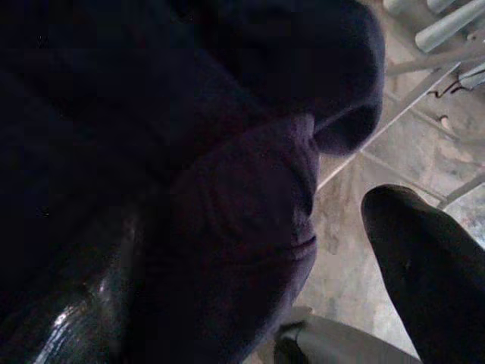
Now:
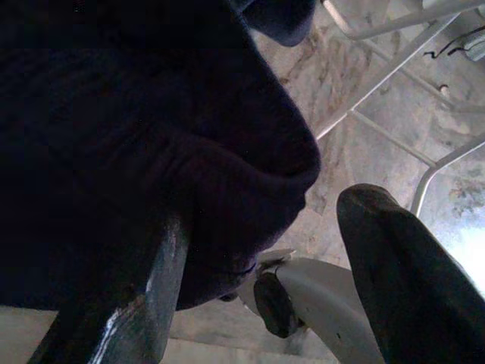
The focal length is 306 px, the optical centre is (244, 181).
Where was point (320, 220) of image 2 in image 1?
[334, 260]
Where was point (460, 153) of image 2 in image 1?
[470, 187]
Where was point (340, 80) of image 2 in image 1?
hidden
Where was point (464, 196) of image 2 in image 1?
[474, 224]
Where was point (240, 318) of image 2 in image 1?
out of view
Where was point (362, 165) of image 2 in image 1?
hidden
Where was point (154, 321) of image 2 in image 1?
on the gripper
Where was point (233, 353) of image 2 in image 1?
out of view
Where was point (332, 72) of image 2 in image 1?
hidden
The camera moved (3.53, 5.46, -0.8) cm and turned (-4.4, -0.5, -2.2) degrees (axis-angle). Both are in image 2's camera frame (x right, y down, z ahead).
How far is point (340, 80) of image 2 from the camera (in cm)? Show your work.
Same point in image 1: hidden, so can't triangulate
Depth by eye ≈ 97.6 cm
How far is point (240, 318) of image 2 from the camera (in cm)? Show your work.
Same point in image 1: out of view, so can't triangulate
Depth by eye ≈ 75.5 cm
